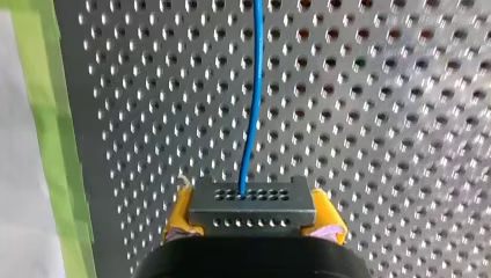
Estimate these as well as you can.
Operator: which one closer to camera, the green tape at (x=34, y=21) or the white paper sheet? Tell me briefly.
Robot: Looks like the green tape.
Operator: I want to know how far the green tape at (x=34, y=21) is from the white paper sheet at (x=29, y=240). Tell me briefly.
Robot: Somewhere around 25.0 centimeters.
